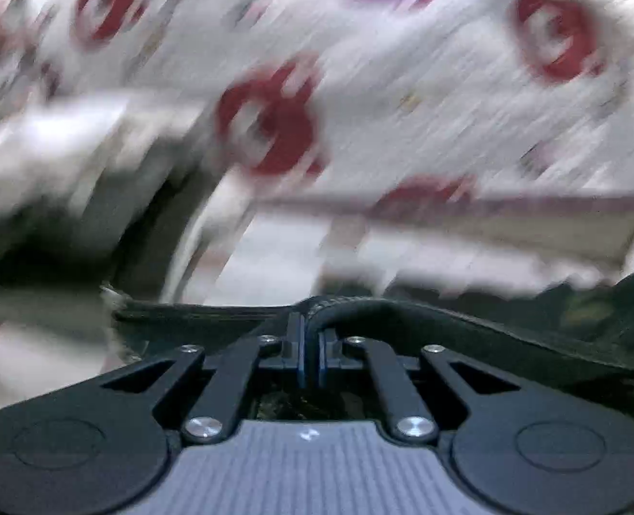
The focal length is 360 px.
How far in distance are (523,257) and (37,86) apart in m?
1.055

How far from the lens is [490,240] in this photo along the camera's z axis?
679mm

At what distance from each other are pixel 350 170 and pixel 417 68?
227mm

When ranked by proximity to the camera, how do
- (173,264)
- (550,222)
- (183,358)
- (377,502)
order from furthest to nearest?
(550,222), (173,264), (183,358), (377,502)

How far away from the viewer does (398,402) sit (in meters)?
0.070

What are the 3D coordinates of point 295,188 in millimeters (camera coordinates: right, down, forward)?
(-41, -131, 682)

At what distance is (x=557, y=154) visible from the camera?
57.1 centimetres

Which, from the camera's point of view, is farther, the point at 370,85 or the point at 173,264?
the point at 370,85

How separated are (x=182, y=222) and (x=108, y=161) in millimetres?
159

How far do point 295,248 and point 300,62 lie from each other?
325 mm

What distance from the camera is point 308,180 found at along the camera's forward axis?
672mm

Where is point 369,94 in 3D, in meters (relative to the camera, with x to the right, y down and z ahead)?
(0.092, -0.282, 0.580)

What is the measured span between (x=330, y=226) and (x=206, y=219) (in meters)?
0.232

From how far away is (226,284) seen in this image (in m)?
0.472

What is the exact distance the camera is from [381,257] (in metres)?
0.577

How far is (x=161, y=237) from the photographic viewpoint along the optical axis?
36.8 centimetres

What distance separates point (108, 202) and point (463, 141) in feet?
1.882

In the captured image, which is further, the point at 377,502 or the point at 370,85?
the point at 370,85

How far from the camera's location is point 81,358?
318mm

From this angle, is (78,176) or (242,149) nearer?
(78,176)

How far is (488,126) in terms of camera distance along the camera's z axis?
57.4 centimetres

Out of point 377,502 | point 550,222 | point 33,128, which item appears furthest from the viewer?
point 550,222

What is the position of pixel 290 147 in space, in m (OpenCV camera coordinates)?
(-0.049, -0.203, 0.647)
